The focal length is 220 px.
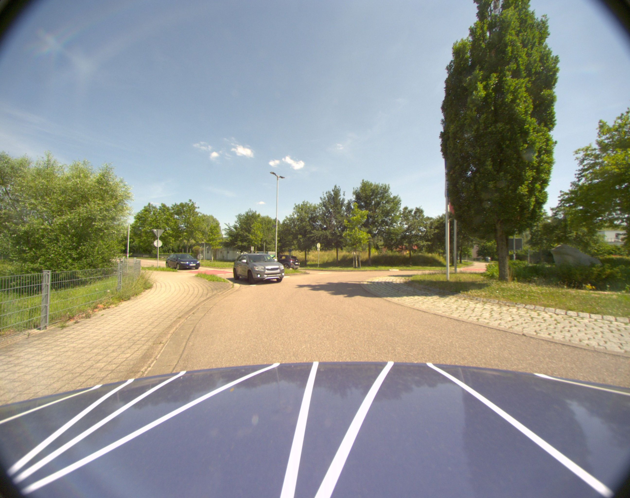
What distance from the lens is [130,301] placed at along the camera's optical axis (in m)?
6.96

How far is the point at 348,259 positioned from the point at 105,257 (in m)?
30.6

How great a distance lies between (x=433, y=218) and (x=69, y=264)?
3785 cm

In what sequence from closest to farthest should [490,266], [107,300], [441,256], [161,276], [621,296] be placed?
[107,300], [621,296], [490,266], [161,276], [441,256]

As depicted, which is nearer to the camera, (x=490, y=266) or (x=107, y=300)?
(x=107, y=300)

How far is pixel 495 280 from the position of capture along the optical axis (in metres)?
9.57

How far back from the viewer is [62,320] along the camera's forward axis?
484 cm

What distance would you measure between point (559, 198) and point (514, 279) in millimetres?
15640

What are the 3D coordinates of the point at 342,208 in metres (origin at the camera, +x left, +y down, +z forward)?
(-3.88, -6.45, 33.15)

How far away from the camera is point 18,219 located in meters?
11.1

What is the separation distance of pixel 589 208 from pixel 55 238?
112 feet

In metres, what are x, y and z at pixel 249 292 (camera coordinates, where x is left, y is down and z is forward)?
(2.85, 1.74, 9.38)

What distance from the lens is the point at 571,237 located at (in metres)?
27.0

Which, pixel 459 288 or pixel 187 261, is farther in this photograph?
pixel 187 261

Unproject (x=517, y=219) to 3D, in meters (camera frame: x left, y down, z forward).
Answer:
(-6.26, -0.98, 6.88)

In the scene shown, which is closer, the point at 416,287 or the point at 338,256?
the point at 416,287

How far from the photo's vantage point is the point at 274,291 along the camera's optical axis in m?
9.52

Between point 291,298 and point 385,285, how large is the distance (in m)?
5.06

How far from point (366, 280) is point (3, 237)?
60.1 ft

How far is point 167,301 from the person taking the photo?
23.9 ft

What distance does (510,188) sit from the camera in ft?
21.8

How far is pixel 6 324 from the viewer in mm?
4086

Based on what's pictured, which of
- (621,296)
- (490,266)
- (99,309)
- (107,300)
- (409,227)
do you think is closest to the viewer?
(99,309)
